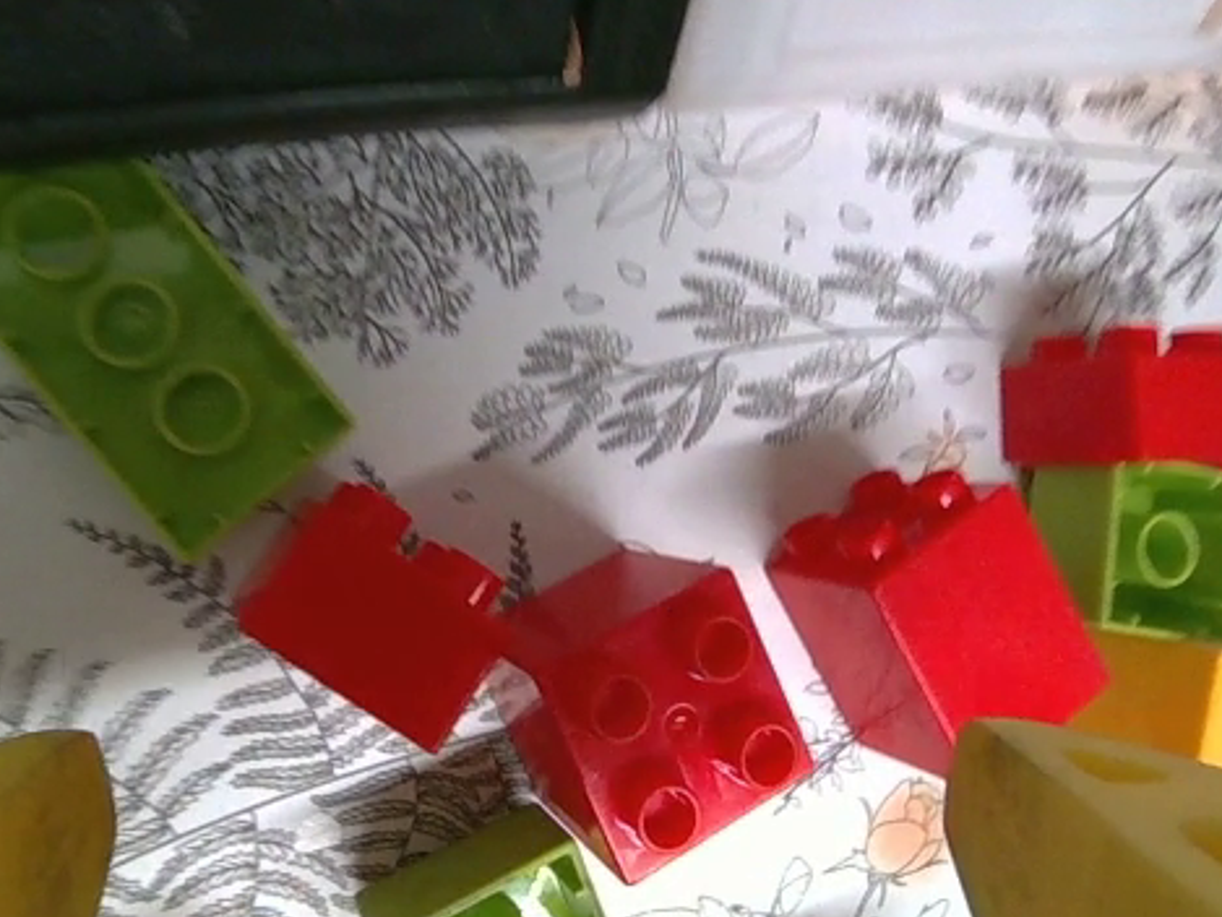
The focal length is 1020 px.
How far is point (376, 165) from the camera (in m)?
0.167
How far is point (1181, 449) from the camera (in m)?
0.172
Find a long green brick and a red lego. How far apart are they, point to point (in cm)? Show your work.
Long green brick: pixel (149, 347), depth ≈ 14.5 cm
Red lego: pixel (931, 608), depth ≈ 15.5 cm
Gap in the image plane ≈ 12.3 cm
Depth gap = 15.5 - 14.5 = 1.0 cm
Distance = √(gap in the image plane² + depth gap²) = √(12.3² + 1.0²) = 12.3 cm
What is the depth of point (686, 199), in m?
0.183
